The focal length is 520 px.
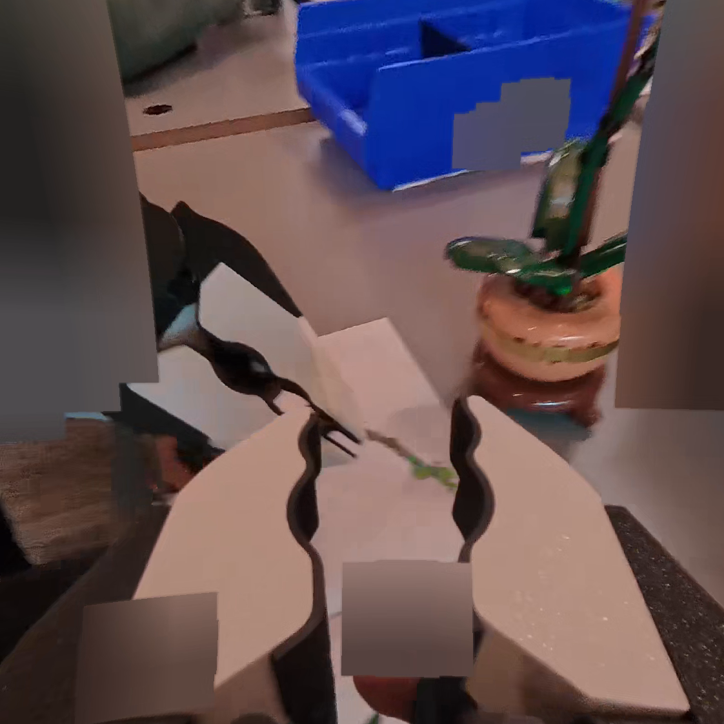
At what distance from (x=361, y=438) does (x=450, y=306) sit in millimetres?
211

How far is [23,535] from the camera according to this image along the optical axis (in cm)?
108.8

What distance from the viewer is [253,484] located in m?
0.10

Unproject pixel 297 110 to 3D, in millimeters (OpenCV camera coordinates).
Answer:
(-73, -291, 689)

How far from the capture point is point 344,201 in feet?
1.75

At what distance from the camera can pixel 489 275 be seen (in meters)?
0.30

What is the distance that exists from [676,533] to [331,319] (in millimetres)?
262

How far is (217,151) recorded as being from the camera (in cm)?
63.9

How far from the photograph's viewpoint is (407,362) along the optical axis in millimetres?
352

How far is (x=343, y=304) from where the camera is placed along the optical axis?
40.8 cm

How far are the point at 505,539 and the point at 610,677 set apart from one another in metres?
0.03

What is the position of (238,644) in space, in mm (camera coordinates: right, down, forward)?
(-16, 37, 64)

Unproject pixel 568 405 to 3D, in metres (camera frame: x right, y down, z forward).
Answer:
(0.116, 0.026, 0.284)

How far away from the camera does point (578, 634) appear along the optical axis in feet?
0.21

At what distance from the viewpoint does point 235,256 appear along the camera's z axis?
226 millimetres
